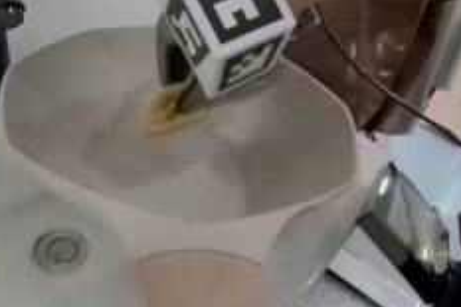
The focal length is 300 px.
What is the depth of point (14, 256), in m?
0.30
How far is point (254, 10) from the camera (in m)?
0.17
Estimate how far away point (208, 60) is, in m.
0.19
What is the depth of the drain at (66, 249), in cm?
34.1
